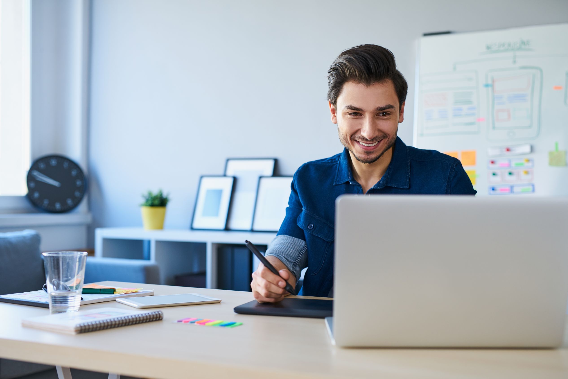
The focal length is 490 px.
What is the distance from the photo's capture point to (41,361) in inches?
30.3

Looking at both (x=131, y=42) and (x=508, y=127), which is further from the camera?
(x=131, y=42)

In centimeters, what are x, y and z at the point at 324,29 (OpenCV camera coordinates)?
(23, -91, 281)

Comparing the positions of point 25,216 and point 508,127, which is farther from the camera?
point 25,216

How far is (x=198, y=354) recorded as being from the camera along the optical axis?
0.70 m

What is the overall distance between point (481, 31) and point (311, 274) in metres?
1.77

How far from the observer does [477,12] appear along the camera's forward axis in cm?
251

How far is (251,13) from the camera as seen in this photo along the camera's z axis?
2.98m

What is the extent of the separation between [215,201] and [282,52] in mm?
970

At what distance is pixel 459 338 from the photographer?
729mm

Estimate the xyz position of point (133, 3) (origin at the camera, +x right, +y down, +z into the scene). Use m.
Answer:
(-1.01, -1.25, 3.29)

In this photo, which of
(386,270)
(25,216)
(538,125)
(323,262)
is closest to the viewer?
(386,270)

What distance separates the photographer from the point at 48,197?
3.14m

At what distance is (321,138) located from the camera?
2807 mm

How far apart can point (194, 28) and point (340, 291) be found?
2764mm

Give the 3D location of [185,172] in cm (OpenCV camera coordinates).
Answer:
(-63, -11, 313)

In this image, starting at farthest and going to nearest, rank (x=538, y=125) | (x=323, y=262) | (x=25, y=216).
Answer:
1. (x=25, y=216)
2. (x=538, y=125)
3. (x=323, y=262)

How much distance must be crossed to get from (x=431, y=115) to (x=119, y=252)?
1.98m

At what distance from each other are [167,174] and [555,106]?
223 cm

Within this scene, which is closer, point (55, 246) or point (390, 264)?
point (390, 264)

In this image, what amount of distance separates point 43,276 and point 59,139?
1.47 metres

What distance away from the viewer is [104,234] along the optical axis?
9.34 ft

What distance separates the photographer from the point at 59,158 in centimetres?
322
